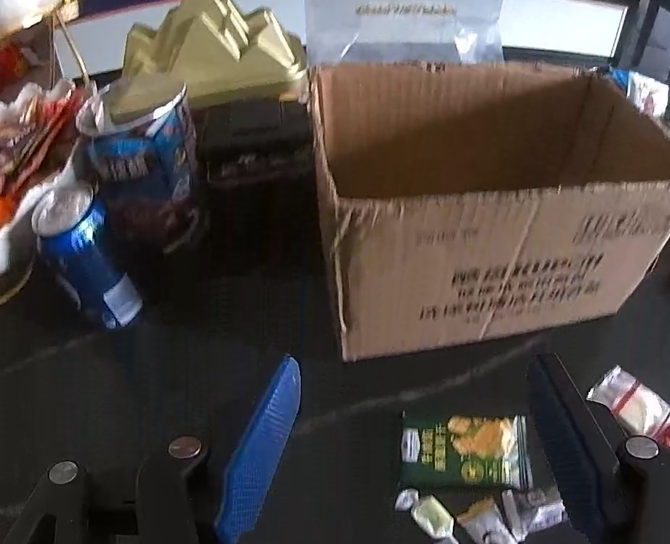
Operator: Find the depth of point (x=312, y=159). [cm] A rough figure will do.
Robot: 36 cm
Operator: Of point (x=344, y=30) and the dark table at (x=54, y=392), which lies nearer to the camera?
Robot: the dark table at (x=54, y=392)
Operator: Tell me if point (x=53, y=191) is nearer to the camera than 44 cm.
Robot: yes
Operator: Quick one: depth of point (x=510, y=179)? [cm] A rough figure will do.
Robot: 38 cm
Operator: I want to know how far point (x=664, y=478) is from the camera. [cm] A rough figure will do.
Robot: 5 cm
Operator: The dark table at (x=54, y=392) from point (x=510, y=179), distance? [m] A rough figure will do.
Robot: 0.44 m
